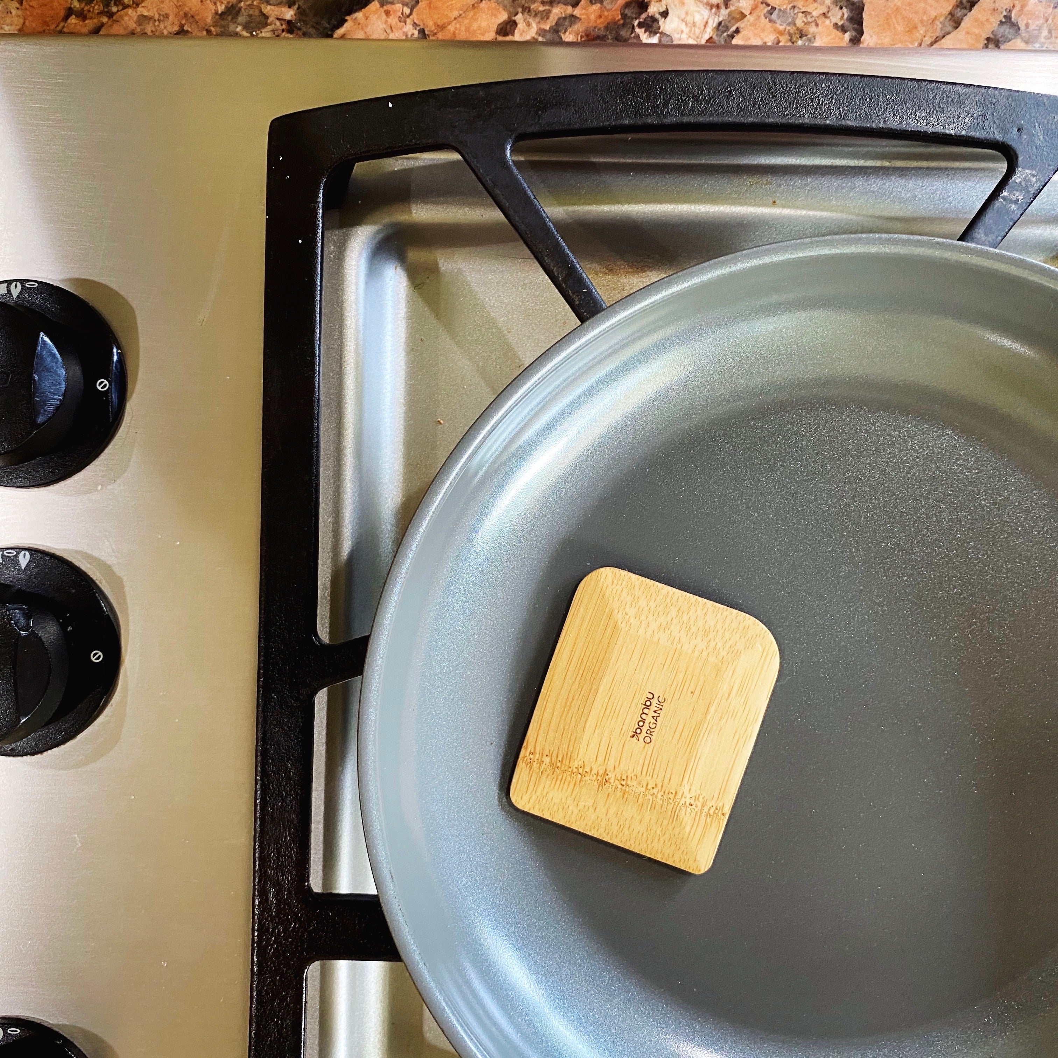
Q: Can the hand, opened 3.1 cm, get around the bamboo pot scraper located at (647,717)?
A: Nope.
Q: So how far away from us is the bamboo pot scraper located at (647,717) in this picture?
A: 35.5 cm.
